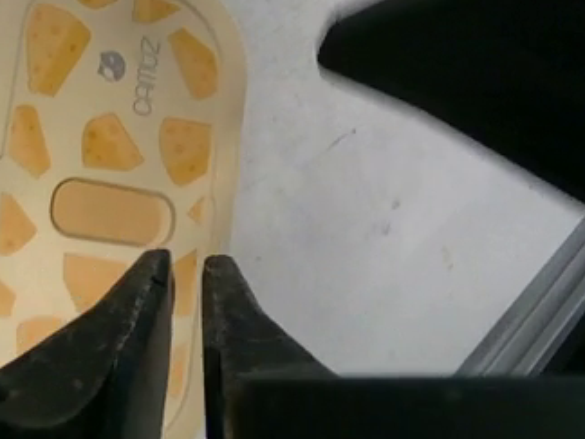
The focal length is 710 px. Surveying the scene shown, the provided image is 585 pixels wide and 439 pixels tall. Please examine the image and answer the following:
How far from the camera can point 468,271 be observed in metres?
0.437

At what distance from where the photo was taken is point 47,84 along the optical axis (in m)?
0.223

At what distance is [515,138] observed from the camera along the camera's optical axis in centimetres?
17.5

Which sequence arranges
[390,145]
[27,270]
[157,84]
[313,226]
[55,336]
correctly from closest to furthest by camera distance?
1. [55,336]
2. [27,270]
3. [157,84]
4. [313,226]
5. [390,145]

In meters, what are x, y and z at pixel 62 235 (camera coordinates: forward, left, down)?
(0.226, 0.076, 0.005)

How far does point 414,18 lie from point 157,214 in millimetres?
120

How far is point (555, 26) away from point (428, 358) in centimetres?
28.6

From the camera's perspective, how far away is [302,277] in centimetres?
35.6

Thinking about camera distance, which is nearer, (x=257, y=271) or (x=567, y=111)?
(x=567, y=111)

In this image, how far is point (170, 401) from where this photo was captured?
24.9 centimetres

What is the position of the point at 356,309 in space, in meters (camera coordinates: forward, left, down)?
(0.379, -0.032, 0.047)

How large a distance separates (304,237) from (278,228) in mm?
16

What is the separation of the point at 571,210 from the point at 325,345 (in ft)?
1.486

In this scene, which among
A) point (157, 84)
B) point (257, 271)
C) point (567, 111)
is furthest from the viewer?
point (257, 271)

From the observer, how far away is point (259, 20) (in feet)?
1.115

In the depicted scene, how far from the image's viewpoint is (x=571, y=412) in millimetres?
36

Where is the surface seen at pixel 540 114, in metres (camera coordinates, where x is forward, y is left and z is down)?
(0.169, -0.056, -0.024)

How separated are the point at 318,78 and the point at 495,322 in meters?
0.195

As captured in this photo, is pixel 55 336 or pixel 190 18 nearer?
pixel 55 336

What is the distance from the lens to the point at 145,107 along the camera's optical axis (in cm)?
24.6

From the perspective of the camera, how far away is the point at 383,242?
1.287 feet

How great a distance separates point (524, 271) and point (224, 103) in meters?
0.278

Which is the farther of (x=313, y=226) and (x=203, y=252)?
(x=313, y=226)
